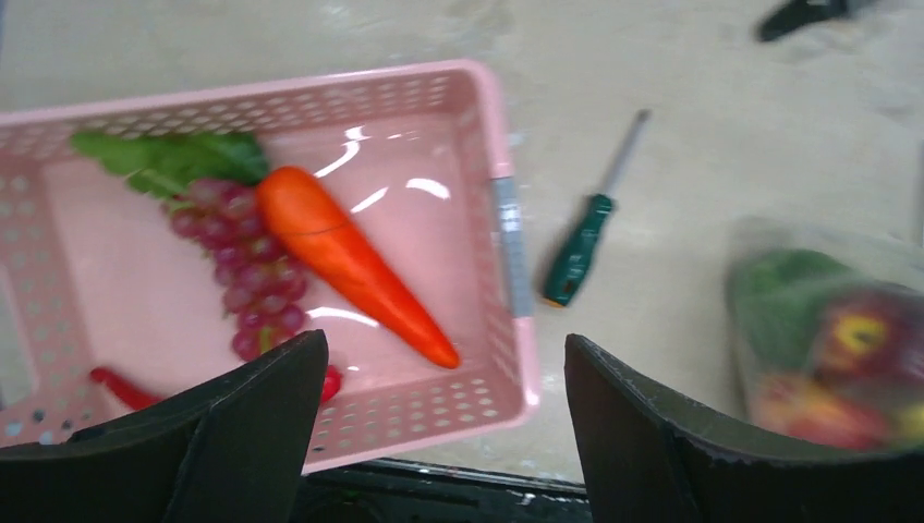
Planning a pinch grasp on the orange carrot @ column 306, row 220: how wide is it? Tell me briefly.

About 3.6 cm.

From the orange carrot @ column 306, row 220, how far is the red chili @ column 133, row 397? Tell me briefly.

approx 17.3 cm

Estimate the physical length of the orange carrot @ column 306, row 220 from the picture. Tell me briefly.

Looks like 16.9 cm.

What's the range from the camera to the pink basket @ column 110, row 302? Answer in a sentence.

It's about 31.4 cm away.

